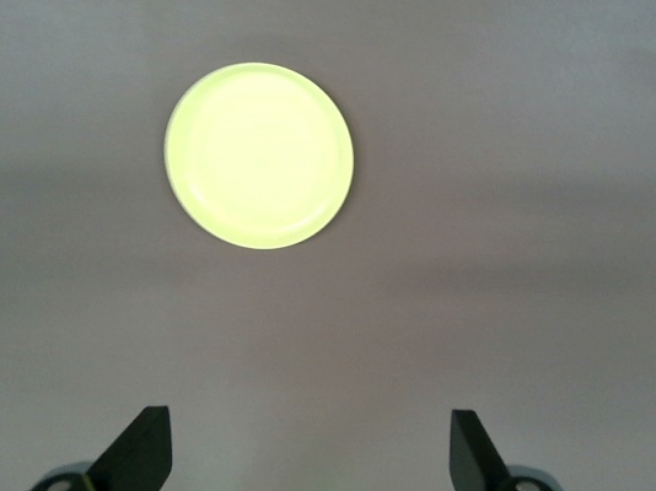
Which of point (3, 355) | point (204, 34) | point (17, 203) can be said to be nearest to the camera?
point (204, 34)

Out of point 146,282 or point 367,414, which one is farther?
point 367,414

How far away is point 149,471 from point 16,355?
1.781 ft

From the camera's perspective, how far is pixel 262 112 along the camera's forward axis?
47.2 centimetres

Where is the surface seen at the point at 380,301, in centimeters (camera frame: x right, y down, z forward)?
(6.0, 6.4, 54.1)

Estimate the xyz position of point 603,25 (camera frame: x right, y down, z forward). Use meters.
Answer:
(0.264, -0.211, 0.442)

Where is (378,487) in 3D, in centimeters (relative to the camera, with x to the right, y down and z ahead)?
(6.9, 32.8, 63.4)

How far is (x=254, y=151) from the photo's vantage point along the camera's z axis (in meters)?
0.485

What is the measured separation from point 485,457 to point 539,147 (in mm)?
435

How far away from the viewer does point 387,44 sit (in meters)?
0.452

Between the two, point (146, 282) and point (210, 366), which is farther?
point (210, 366)

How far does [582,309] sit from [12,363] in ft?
2.220

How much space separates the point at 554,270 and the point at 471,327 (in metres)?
0.114

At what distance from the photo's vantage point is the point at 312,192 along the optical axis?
1.626 ft

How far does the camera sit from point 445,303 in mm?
540

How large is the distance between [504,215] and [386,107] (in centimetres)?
17.2

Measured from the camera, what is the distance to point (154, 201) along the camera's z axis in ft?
1.666

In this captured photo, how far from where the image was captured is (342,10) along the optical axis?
0.443m

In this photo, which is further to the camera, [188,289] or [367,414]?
[367,414]

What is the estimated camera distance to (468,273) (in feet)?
1.731

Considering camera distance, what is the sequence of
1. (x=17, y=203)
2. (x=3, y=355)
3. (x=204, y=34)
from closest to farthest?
1. (x=204, y=34)
2. (x=17, y=203)
3. (x=3, y=355)

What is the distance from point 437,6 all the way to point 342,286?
0.983ft

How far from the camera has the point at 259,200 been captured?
1.644 feet
